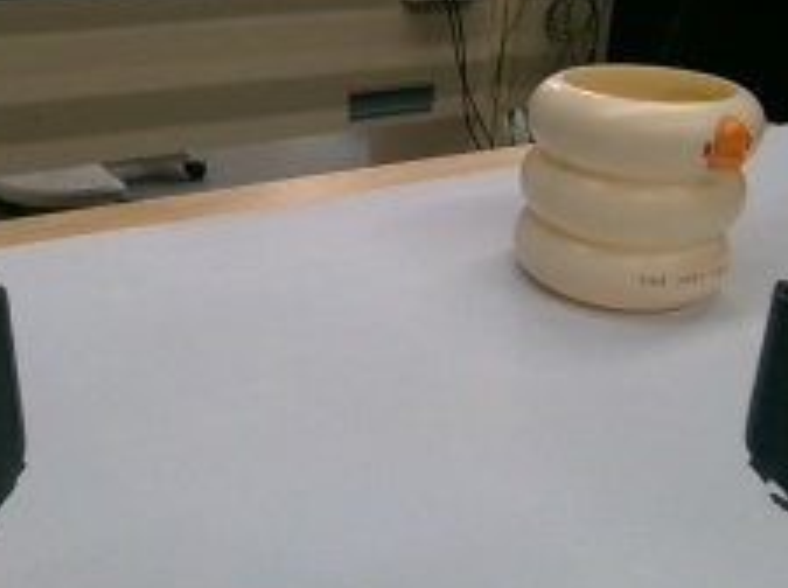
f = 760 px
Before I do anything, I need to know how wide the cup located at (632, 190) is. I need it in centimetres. About 10.0 centimetres.
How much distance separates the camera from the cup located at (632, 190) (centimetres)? That's 33.2 centimetres.
